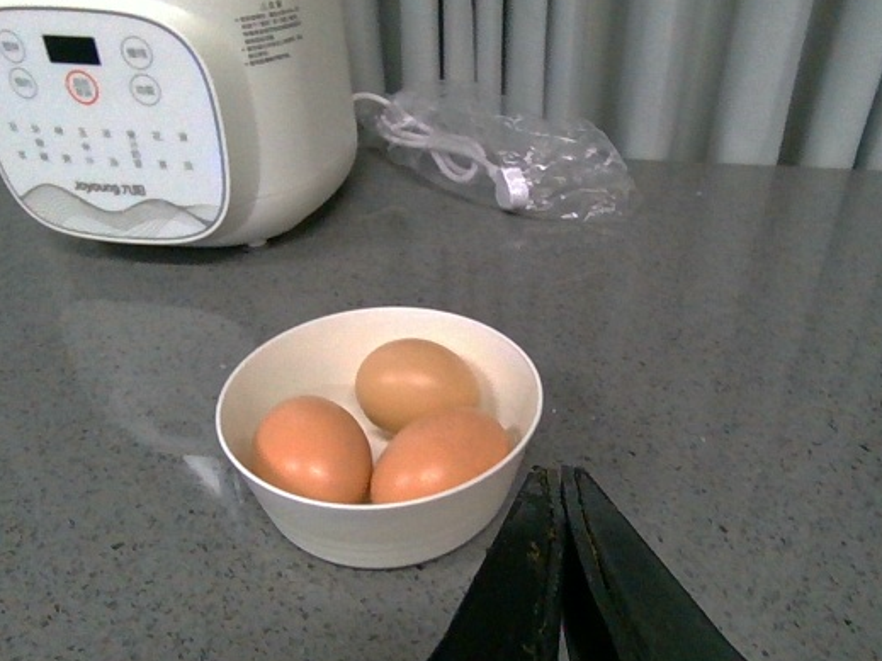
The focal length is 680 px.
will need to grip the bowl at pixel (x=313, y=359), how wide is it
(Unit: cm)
11.6 centimetres

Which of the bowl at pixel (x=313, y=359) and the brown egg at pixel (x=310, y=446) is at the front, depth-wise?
The brown egg

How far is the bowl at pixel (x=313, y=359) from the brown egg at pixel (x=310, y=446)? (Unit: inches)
2.5 inches

